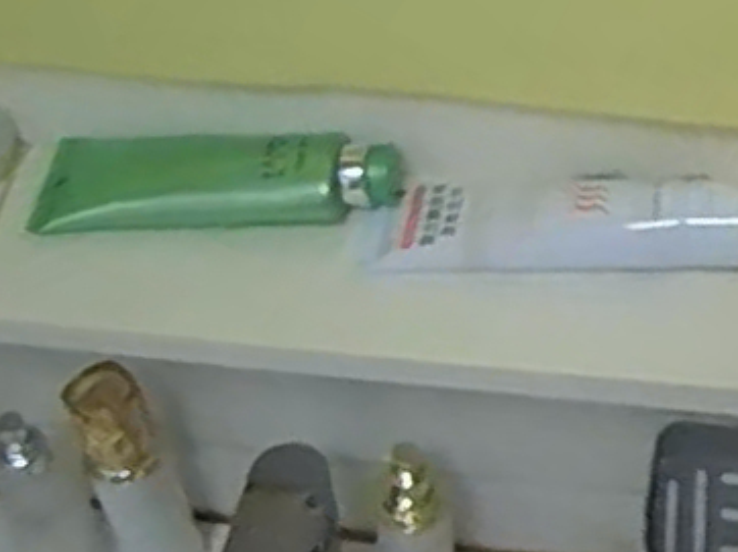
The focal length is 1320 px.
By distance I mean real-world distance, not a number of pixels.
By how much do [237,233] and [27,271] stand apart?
0.089 m

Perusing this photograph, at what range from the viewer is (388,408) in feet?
2.437

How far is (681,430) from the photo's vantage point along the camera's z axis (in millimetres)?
680

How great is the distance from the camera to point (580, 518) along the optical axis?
31.13 inches

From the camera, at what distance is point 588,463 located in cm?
77.6

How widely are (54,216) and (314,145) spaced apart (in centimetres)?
11.3

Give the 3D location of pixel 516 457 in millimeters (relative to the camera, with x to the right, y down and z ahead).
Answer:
(86, 105, 766)

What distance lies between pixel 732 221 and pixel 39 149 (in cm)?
30.1

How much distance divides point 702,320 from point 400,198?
0.132 metres

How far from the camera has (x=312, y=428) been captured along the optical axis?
76.4 centimetres

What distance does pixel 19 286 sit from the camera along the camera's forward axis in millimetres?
543

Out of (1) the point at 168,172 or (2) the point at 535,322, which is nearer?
(2) the point at 535,322

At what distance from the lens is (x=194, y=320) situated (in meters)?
0.525

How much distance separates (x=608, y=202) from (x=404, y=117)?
9.3 centimetres

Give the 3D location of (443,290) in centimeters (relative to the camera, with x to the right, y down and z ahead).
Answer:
(2.9, 0.5, 51.2)

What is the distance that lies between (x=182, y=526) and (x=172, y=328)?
0.308 m

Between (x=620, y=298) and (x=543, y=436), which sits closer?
(x=620, y=298)

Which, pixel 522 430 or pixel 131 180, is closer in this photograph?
pixel 131 180

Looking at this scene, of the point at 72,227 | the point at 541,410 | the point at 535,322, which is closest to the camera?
the point at 535,322

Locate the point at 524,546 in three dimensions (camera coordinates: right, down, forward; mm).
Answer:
(93, 161, 790)

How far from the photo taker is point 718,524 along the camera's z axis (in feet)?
2.120

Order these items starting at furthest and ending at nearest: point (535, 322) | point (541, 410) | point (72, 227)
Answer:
point (541, 410)
point (72, 227)
point (535, 322)

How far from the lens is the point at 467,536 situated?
773 millimetres
